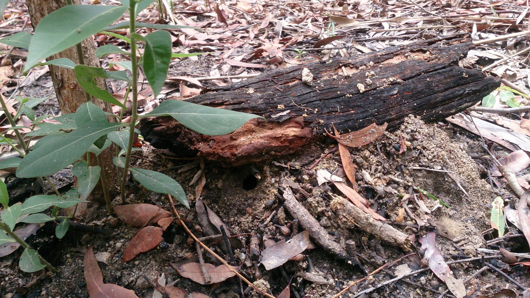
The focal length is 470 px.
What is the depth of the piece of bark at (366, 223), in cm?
66.9
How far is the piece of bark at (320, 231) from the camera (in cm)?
66.4
